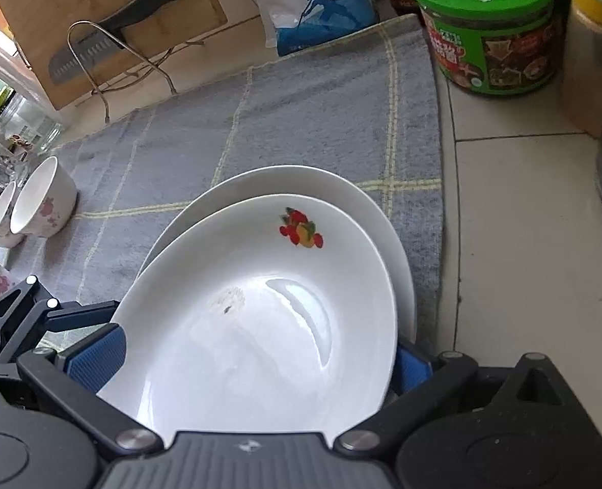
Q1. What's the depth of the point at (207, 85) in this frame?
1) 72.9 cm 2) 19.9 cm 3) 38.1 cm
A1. 3)

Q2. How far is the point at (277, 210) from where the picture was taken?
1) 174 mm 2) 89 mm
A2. 1)

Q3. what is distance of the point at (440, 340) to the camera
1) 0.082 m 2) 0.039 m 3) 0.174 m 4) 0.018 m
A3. 3)

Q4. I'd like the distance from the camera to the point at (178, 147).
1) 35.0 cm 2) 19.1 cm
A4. 1)

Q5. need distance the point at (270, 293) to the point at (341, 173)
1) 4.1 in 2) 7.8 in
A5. 1)

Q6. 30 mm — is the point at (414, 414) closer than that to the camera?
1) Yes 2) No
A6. 2)

